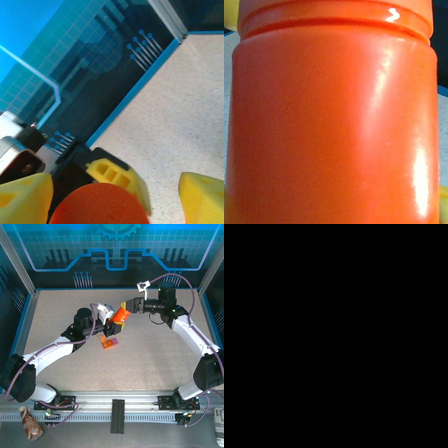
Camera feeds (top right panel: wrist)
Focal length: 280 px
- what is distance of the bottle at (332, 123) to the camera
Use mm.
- Approx. 50 mm.
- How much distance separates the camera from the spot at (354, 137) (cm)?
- Approx. 5.0 cm.
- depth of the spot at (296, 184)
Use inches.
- Approx. 2.0 in.
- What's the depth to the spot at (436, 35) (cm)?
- Approx. 62.5 cm.
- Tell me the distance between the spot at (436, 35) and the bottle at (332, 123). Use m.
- Approx. 0.643 m.
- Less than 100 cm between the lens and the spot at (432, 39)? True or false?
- True.
